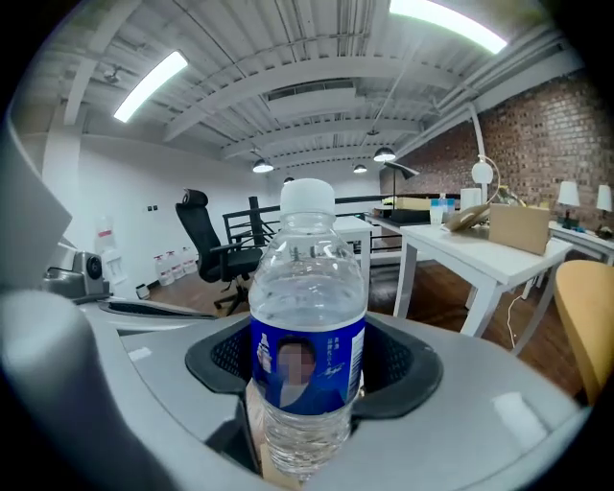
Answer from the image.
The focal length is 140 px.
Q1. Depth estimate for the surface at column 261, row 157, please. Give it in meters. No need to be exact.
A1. Maybe 4.35 m.

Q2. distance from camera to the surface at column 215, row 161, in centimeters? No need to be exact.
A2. That's 302 cm.

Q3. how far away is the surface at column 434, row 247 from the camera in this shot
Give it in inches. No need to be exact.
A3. About 17 in from the camera.

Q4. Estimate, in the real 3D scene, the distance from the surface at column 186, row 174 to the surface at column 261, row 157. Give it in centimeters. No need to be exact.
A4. roughly 268 cm

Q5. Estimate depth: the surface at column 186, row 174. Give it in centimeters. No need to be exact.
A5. I'd say 228 cm.

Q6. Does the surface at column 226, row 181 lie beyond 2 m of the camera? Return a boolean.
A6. True

